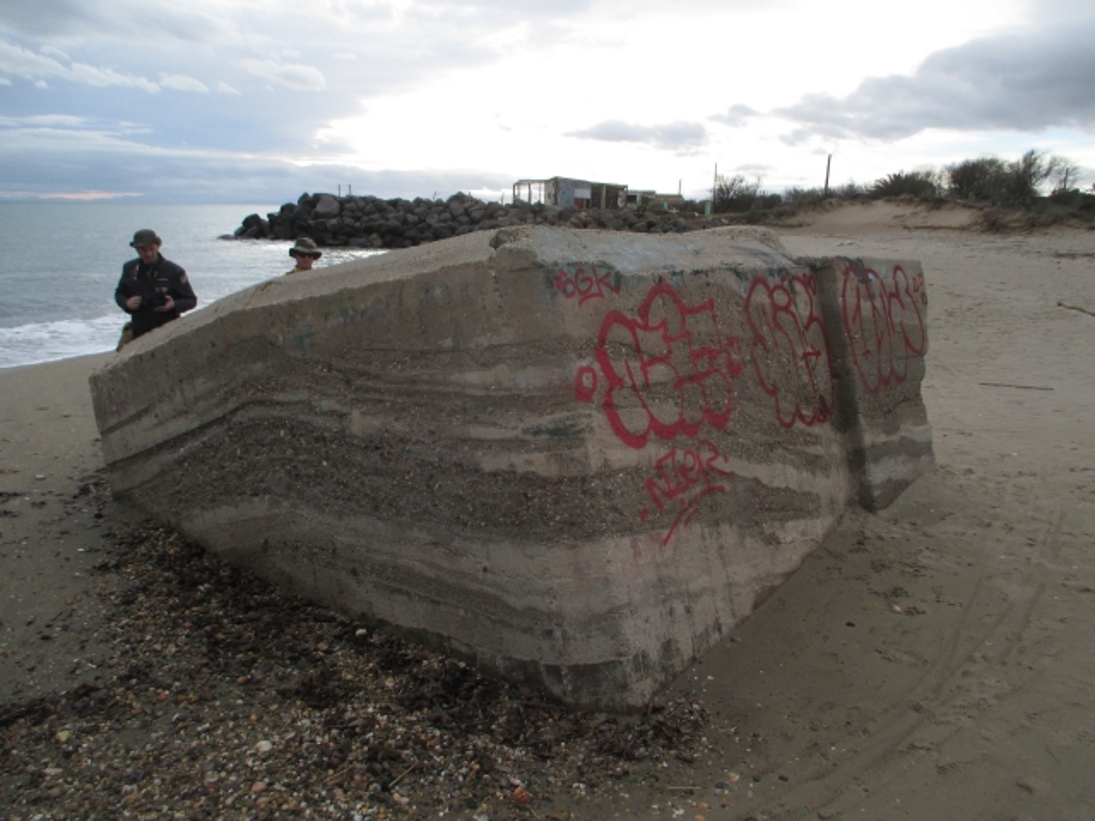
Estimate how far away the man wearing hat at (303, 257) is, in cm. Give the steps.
Opposite edges: (305, 236), (305, 271)
Actual span: about 24.0 cm
Span in pixels = 271 - 236 = 35 px
Focal length: about 790 px
Depth = focal length * actual span / span in pixels = 790 * 24.0 / 35 = 541.7 cm
